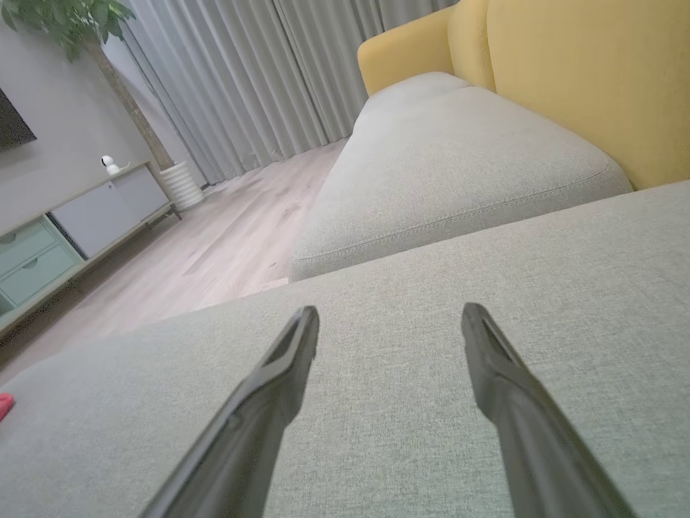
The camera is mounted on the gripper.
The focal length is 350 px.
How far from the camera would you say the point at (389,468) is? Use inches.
~6.8 inches.
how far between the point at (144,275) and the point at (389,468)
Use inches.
~87.3 inches.
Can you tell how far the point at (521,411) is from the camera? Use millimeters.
~64 millimeters.
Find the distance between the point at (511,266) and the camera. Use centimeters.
~28.1 centimeters.
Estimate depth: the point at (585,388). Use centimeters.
~16.7 centimeters.
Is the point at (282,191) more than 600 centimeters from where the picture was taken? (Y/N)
N.
